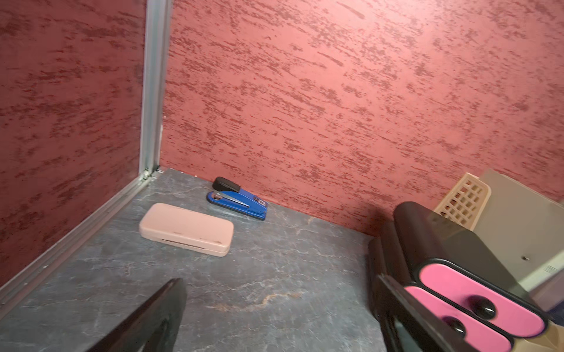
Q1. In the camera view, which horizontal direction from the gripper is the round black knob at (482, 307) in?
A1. right

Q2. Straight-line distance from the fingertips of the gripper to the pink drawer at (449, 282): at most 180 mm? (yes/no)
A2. no

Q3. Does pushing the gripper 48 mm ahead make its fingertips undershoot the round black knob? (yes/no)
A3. yes

